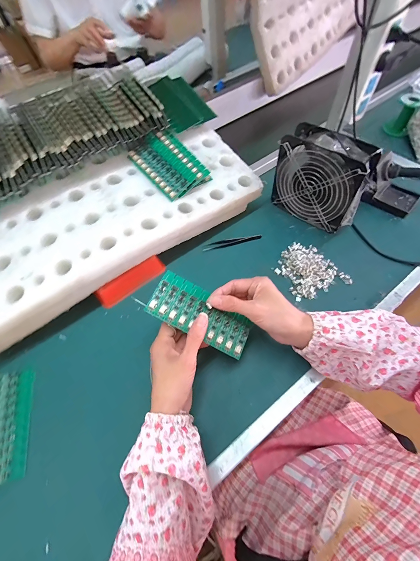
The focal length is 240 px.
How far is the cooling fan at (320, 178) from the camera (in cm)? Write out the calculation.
Endpoints: (279, 148), (367, 186)
True size: about 17.6 cm
Size in pixels = sqrt((367 - 279)^2 + (186 - 148)^2) = 96 px
Distance from the camera = focal length * true size / size in pixels = 240 * 17.6 / 96 = 44.0 cm
